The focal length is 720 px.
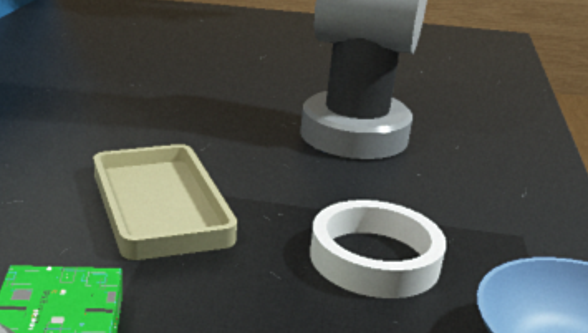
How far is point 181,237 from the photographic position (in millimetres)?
530

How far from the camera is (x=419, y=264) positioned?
1.690ft

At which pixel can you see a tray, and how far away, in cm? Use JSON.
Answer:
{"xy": [163, 202], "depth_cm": 59.6}

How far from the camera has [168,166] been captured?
656 mm

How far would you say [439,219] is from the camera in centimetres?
62.3

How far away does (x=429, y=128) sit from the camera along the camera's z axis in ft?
2.608

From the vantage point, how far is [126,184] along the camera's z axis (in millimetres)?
618

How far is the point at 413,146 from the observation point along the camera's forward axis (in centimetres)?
75.0

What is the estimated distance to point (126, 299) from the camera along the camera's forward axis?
0.481 meters
